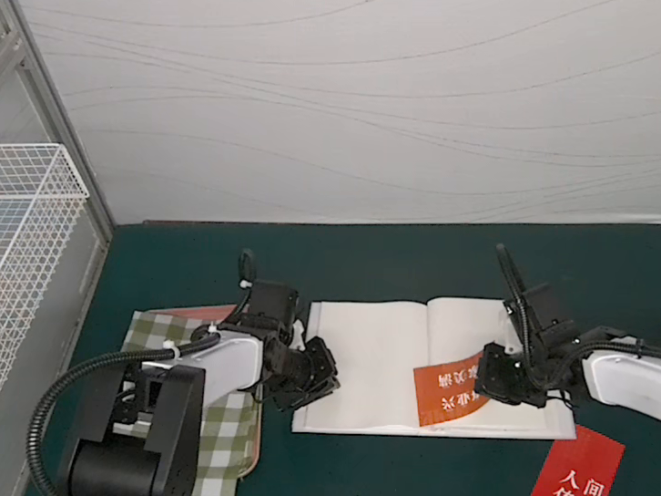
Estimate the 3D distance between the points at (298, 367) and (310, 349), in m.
0.052
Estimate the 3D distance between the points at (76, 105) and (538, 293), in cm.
78.8
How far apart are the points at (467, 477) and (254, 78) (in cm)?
68.4
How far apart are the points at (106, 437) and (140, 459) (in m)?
0.034
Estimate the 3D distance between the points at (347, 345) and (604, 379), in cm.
48.6
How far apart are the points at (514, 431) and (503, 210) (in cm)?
43.5
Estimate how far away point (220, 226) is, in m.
1.265
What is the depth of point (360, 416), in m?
0.990
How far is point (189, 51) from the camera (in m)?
0.993
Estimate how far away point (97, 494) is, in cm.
52.8
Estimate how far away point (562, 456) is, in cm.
95.3
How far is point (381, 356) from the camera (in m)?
1.051
